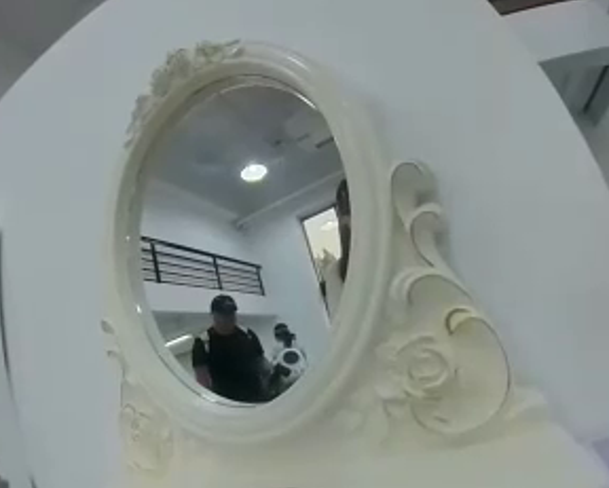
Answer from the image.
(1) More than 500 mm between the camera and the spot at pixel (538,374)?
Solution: No.
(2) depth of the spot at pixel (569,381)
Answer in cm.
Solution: 26.3 cm.
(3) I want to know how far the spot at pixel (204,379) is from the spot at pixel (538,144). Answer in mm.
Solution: 585 mm.
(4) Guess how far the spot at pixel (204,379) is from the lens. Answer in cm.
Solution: 48.0 cm.
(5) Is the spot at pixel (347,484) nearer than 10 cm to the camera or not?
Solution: No.
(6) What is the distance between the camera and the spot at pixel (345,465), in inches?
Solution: 12.7 in.
